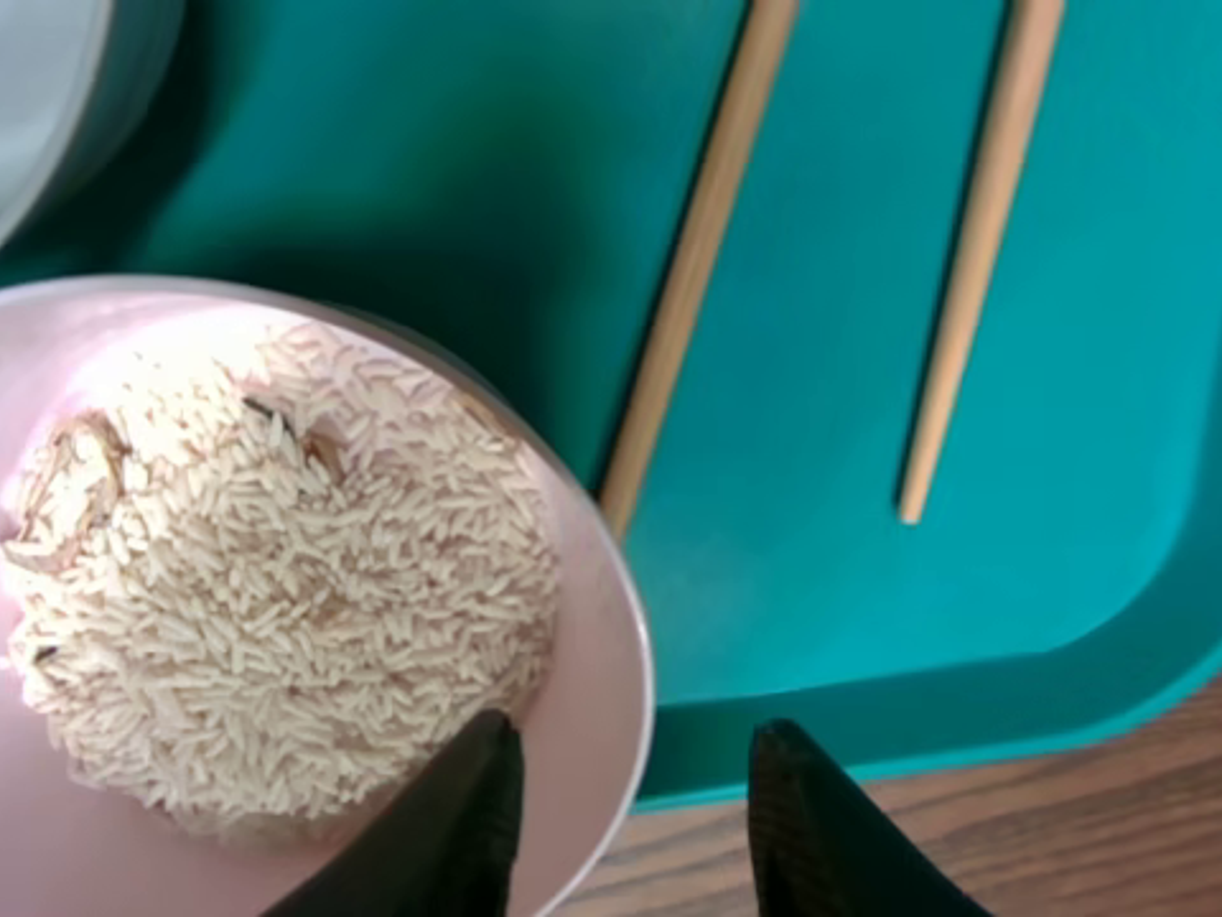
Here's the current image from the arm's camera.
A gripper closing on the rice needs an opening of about 9 cm.
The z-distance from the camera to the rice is 14 cm.
